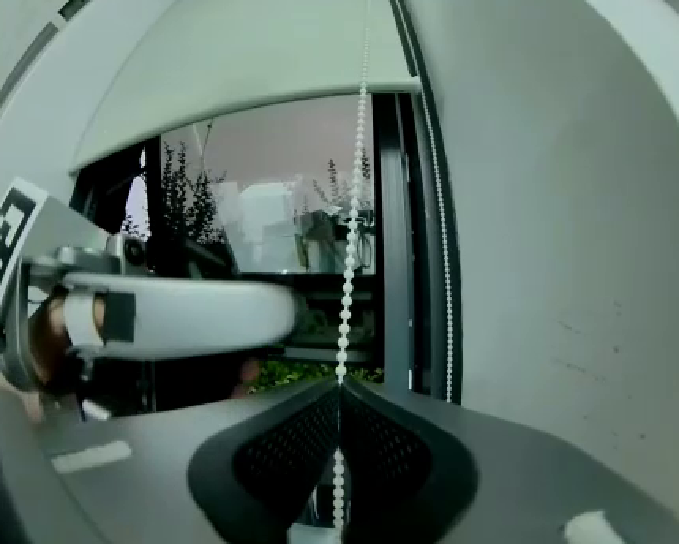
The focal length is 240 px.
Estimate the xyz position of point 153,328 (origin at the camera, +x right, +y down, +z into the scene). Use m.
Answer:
(-0.067, 0.020, 0.073)

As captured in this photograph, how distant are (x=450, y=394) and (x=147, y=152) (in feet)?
2.854

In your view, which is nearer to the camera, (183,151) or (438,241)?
(438,241)

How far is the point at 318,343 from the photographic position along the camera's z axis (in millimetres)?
661

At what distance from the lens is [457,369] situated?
0.737ft

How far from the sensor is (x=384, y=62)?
0.838 feet

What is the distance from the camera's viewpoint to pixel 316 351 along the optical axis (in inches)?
24.85

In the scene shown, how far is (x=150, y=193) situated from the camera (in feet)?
1.826

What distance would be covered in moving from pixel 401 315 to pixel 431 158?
195mm

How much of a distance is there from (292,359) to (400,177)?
53.7 centimetres

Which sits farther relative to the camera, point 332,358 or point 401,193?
point 332,358

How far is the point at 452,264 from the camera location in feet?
0.793

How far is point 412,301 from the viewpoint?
281mm

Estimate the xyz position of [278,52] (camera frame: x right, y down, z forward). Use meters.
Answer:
(-0.095, -0.331, 0.281)

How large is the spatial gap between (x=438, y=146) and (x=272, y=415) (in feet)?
1.045

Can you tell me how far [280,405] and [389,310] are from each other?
0.219 meters

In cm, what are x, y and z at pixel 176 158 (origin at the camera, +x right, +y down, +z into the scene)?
(-45.2, -30.8, 55.0)

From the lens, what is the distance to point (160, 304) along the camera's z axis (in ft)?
0.245

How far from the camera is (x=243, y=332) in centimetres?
8.7

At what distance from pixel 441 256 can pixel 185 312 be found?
0.237 m
